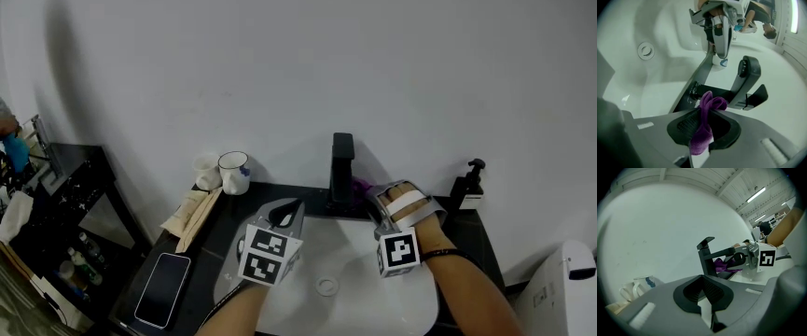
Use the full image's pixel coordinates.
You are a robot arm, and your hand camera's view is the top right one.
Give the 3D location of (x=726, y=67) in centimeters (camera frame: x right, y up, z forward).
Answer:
(16.1, 10.7, 33.1)

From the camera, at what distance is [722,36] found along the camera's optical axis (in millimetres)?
88

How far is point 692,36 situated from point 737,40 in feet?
4.406

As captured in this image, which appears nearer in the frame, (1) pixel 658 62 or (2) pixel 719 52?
(2) pixel 719 52

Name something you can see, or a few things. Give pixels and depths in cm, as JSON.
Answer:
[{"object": "purple cloth", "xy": [707, 104], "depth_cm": 11.4}]

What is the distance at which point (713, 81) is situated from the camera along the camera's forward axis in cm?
27.4

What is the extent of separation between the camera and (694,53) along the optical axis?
0.764ft

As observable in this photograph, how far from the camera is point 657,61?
15.3cm

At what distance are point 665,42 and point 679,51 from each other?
0.230ft

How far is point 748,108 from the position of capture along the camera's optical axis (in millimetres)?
110

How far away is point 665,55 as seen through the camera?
17.1 centimetres

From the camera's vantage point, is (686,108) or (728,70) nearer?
(686,108)

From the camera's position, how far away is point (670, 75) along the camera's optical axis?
16.0cm

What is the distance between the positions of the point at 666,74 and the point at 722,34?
7.42 inches

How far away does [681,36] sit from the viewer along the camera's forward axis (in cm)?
19.9

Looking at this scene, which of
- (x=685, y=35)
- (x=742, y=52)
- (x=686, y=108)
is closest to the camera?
(x=686, y=108)

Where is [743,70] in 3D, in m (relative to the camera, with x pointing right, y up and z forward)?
(0.050, 0.016, 0.055)

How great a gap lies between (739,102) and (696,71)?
0.510 ft
